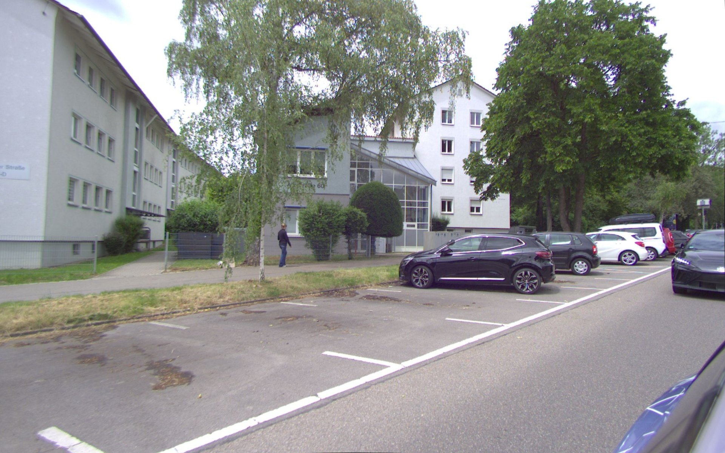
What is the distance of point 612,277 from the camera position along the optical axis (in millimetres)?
11358

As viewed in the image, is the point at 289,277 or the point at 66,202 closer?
the point at 289,277

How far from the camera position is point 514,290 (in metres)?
9.14

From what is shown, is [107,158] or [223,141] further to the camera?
[107,158]

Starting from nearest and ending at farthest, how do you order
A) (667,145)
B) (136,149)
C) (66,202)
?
(66,202) → (667,145) → (136,149)

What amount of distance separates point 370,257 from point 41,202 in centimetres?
1331

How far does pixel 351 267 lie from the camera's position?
45.7ft

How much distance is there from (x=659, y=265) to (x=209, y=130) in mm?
16737

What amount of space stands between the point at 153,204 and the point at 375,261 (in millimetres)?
19943

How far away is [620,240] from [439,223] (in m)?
16.6

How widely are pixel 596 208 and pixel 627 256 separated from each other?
29563 mm

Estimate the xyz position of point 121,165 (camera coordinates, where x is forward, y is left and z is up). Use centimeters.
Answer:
(2097, 1320, 308)

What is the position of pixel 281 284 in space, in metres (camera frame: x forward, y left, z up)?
(9.17, 1.86, -1.48)

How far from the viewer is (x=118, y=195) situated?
2062cm

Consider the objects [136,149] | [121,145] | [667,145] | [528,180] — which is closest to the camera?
[667,145]

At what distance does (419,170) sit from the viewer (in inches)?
1151

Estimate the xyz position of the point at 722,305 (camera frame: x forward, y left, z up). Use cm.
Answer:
(719, -700, -153)

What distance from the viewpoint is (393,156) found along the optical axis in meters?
32.2

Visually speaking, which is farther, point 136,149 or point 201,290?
point 136,149

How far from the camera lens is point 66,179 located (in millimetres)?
15078

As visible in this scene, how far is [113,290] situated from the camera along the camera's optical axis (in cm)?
814

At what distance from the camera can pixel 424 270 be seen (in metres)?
9.99

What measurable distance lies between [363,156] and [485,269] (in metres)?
19.3
